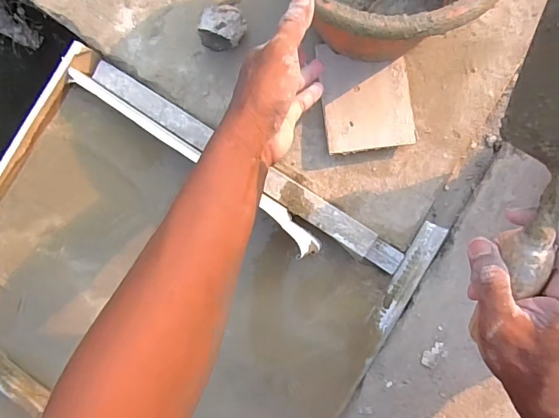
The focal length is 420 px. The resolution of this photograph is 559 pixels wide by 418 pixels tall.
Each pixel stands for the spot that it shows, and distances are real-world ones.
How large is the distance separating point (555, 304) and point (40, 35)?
98.7 centimetres

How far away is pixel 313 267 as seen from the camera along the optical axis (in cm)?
50.7

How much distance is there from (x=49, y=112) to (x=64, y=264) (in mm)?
205

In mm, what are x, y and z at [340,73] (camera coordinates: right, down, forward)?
(75, -167, 511)

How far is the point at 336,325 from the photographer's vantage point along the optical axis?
0.503 m

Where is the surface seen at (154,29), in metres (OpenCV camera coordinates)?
(-0.166, -0.239, 0.552)

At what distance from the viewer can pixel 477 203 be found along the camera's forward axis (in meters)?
0.497

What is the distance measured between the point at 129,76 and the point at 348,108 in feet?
0.977

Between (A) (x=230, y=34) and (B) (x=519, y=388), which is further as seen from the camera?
(A) (x=230, y=34)

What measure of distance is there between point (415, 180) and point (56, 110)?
0.481 m

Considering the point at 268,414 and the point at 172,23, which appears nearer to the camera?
the point at 268,414

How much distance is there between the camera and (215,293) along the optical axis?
0.247 meters

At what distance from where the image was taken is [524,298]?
0.906ft

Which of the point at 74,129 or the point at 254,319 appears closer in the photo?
the point at 254,319

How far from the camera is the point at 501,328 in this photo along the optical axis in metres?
0.264

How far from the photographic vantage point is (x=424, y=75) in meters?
0.511

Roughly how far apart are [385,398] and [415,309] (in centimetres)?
11.0

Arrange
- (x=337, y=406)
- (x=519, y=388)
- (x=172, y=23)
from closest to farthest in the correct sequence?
1. (x=519, y=388)
2. (x=337, y=406)
3. (x=172, y=23)

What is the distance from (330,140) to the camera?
499mm

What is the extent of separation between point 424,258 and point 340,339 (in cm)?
13.9

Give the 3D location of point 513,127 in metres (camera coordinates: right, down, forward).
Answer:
(0.148, -0.052, 0.264)

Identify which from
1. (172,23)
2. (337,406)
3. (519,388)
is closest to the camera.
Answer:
(519,388)

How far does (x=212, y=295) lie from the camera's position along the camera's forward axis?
0.244 m
